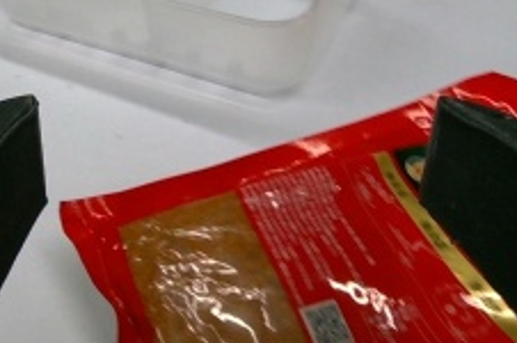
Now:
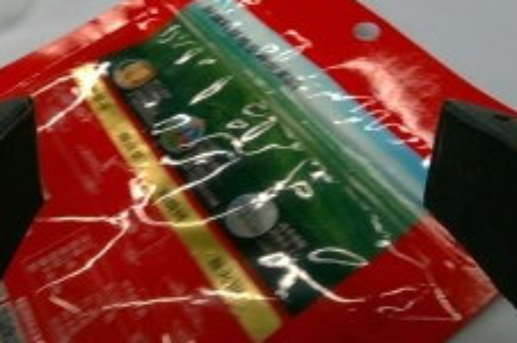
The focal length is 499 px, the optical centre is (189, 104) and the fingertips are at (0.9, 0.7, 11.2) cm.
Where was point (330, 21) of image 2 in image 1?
out of view
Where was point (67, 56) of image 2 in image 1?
[364, 140]
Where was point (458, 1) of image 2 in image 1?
out of view
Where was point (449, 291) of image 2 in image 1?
out of view
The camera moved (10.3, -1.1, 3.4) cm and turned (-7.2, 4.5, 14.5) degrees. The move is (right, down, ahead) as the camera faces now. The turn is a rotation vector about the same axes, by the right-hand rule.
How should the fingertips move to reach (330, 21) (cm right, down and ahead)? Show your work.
Same point in image 1: out of view, so can't triangulate
Estimated depth ≈ 17.4 cm
Right of the camera = (x - centre x) · depth / focal length = (330 - 189) · 17.4 / 499 = 4.9 cm
Down from the camera = (y - centre y) · depth / focal length = (21 - 104) · 17.4 / 499 = -2.9 cm
From the fingertips = (right, down, depth) - fingertips = (4.9, -2.9, 17.4) - (0.9, 0.7, 11.2) = (4.0, -3.6, 6.2) cm
Between the fingers? no
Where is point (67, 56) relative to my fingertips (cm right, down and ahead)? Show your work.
Same point in image 1: (364, 140)
Lens distortion: small
With the camera's turn undone = (364, 140) rotated by (7.2, -4.5, -14.5) degrees = (318, 39)
Shift in x = 318 - 67 = 251 px
Pixels from centre = 318 - 189 = 129 px
Depth = (focal length · move right - pixels from centre · move ahead) / shift = (499 · 10.3 - 129 · 3.4) / 251 = (5139.7 - 438.6) / 251 = 4701.1 / 251 = 18.7 cm
Right of the camera = (x - centre x) · depth / focal length = (67 - 189) · 18.7 / 499 = -4.6 cm
Down from the camera = (y - centre y) · depth / focal length = (56 - 104) · 18.7 / 499 = -1.8 cm
From the fingertips = (right, down, depth) - fingertips = (-4.6, -1.8, 18.7) - (0.9, 0.7, 11.2) = (-5.5, -2.5, 7.5) cm
Between the fingers? no
